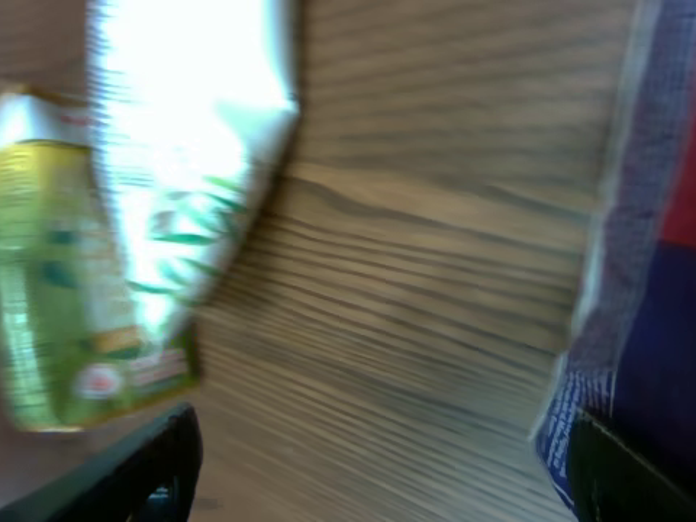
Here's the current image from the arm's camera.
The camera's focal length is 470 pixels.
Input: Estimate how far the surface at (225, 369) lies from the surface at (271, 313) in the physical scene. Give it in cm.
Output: Straight line: 4.2 centimeters.
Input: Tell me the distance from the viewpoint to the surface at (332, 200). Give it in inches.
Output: It's roughly 6.7 inches from the lens.
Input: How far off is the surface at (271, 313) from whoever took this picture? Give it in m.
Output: 0.195 meters from the camera.
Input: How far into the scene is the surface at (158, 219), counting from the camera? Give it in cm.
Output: 15.6 centimeters, roughly.
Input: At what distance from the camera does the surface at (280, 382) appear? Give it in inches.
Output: Approximately 7.8 inches.
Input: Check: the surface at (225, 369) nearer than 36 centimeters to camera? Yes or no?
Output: yes
